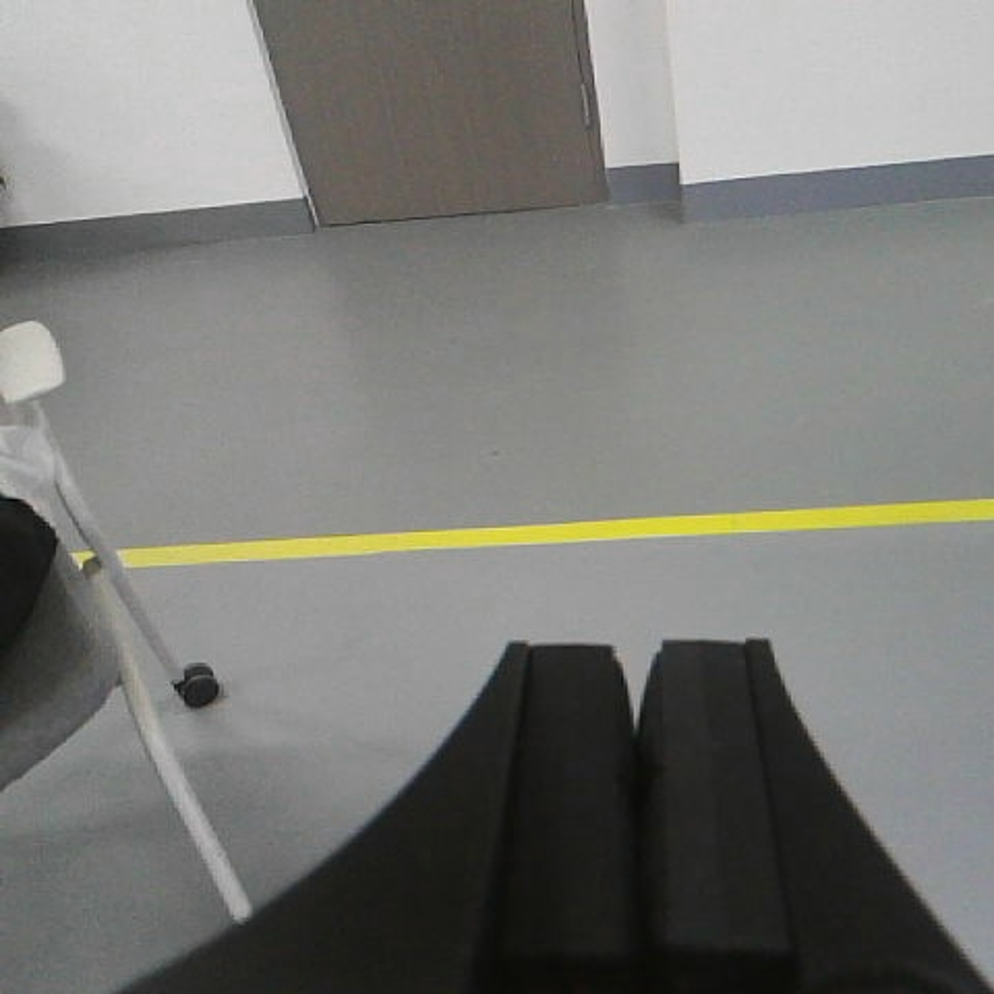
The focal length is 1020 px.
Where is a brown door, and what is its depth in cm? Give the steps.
Position in the image: (435, 104)
Edge pixels: (287, 114), (592, 90)
Size in pixels = sqrt((592 - 287)^2 + (114 - 90)^2) = 306 px
True size: about 91.3 cm
Depth = focal length * true size / size in pixels = 1020 * 91.3 / 306 = 304.3 cm
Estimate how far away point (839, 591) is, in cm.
147.2
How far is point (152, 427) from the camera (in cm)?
218.9
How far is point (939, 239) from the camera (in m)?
2.55
